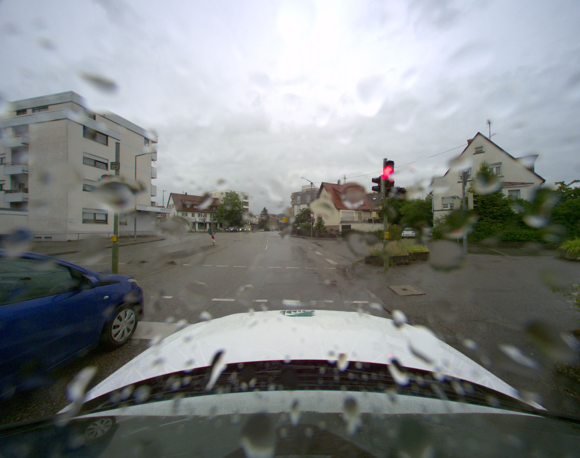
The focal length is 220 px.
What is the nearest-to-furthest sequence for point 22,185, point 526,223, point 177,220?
1. point 526,223
2. point 22,185
3. point 177,220

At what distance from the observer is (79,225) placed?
72.5ft

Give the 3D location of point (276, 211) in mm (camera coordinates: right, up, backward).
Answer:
(-5243, 4569, -63558)

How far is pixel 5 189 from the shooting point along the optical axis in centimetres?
2316

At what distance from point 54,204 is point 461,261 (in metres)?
32.8

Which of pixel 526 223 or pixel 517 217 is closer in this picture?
pixel 526 223

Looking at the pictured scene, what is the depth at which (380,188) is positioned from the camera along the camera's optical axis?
693 centimetres

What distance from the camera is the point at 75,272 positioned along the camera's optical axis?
2.36 metres

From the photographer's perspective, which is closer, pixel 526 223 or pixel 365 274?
pixel 365 274

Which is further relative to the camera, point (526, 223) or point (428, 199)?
point (428, 199)

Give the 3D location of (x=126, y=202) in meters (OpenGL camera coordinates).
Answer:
(-22.20, 3.38, -28.82)

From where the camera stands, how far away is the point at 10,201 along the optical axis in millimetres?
21998

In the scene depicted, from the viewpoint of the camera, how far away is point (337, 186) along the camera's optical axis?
125 ft

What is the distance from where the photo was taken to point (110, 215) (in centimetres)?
2507

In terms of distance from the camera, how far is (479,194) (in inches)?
787

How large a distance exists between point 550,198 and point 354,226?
23069 millimetres

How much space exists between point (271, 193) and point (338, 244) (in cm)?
4665

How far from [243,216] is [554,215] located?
70.0m

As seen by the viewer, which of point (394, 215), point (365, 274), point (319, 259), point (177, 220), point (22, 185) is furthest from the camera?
point (177, 220)

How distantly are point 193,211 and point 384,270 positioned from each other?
76559mm

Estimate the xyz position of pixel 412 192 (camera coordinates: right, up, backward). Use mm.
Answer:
(22140, 6456, -40732)

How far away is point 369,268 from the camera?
749 cm

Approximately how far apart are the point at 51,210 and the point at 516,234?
1683 inches
